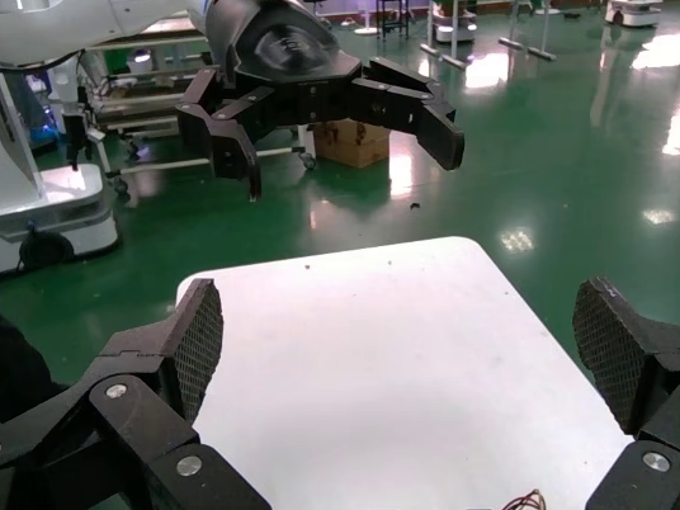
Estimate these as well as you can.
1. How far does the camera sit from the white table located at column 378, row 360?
roughly 0.75 meters
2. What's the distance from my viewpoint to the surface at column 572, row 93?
roughly 3.28 meters
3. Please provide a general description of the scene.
A pale, nearly empty work surface with rounded corners lies between the black fingers of a gripper, while another robotic arm with a black gripper extends from the top of the view. Behind them is an indoor space with a glossy green floor that reflects the lights. Wheeled equipment, metal frames and a brown box stand in the background.
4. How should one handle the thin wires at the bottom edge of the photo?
Grip them gently and avoid pulling sharply.
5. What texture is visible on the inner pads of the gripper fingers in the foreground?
A fine, grid-like textured pattern.
